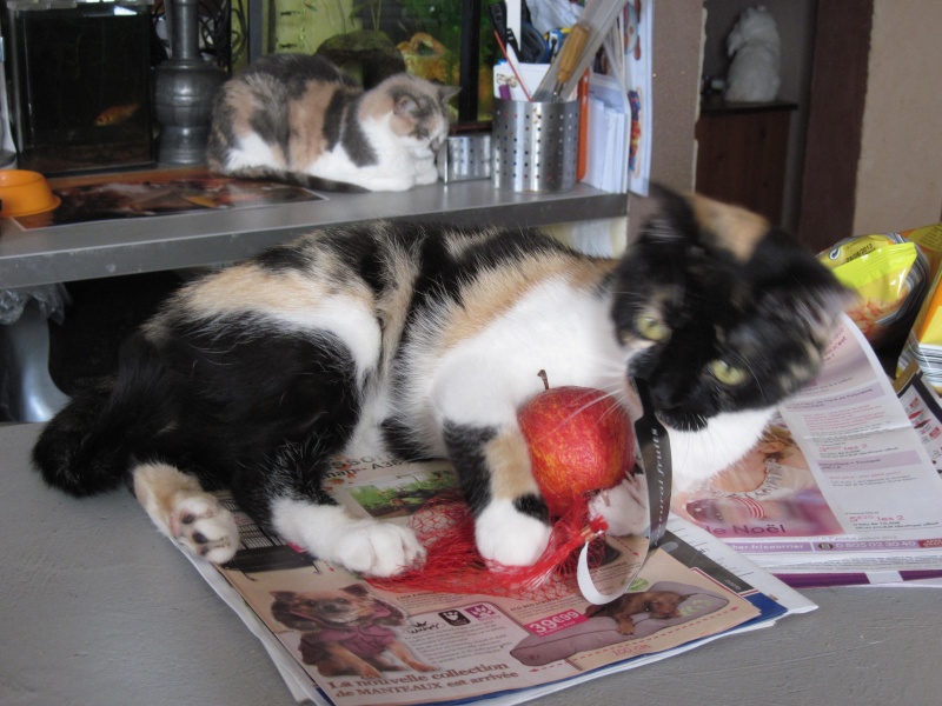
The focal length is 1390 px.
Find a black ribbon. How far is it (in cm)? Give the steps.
Position in the image: (654, 463)
Endpoints: (639, 378), (647, 559)
Size in the image = √((647 − 639)² + (559 − 378)²) = 181 px
True size ≈ 10.8 cm
Depth = focal length × true size / size in the image = 1390 × 10.8 / 181 = 82.9 cm
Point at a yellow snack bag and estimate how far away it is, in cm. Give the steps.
Position in the image: (880, 280)
Endpoints: (858, 237), (906, 330)
Size in the image = √((906 − 858)² + (330 − 237)²) = 105 px
True size ≈ 8.2 cm
Depth = focal length × true size / size in the image = 1390 × 8.2 / 105 = 108.6 cm
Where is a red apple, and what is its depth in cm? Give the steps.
Position in the image: (576, 443)
Endpoints: (542, 371), (586, 491)
Size in the image = √((586 − 542)² + (491 − 371)²) = 128 px
True size ≈ 8.1 cm
Depth = focal length × true size / size in the image = 1390 × 8.1 / 128 = 88.0 cm
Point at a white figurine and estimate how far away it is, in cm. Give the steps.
Position in the image: (754, 58)
Endpoints: (750, 101), (757, 5)
Size in the image = √((757 − 750)² + (101 − 5)²) = 96 px
True size ≈ 18.0 cm
Depth = focal length × true size / size in the image = 1390 × 18.0 / 96 = 260.6 cm
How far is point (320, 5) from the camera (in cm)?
182.7
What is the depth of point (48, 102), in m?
1.581
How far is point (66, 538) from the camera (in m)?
0.878
